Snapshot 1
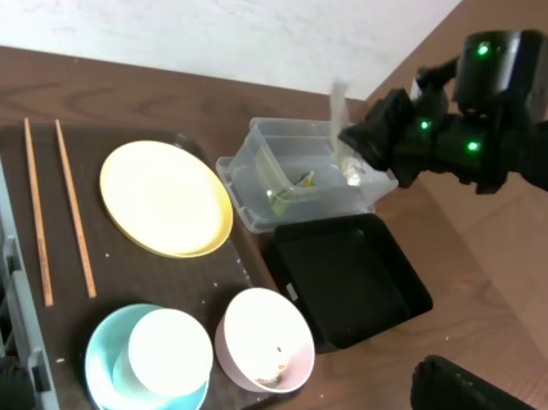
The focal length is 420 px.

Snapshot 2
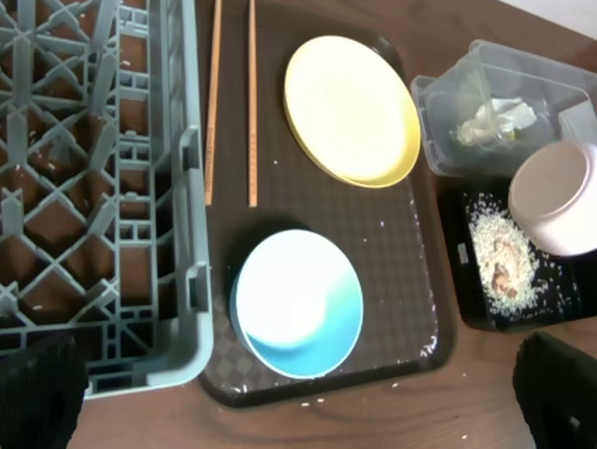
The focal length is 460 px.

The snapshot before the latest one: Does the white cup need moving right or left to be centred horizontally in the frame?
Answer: Right
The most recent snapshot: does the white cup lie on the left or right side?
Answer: Right
